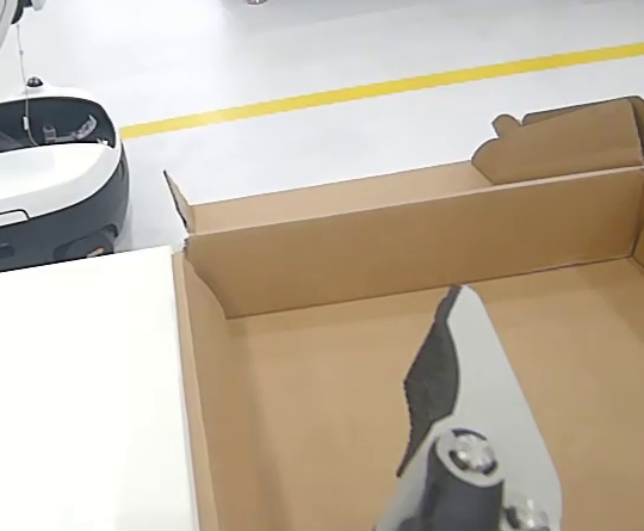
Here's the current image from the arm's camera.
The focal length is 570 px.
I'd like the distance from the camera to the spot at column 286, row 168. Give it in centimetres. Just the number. 186.9
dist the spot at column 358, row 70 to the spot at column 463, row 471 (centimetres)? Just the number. 239.7
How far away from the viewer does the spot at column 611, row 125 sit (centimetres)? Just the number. 46.4
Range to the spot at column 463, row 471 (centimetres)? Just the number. 8.6
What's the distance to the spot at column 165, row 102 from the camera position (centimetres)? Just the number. 221.9
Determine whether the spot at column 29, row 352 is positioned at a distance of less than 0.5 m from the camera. yes
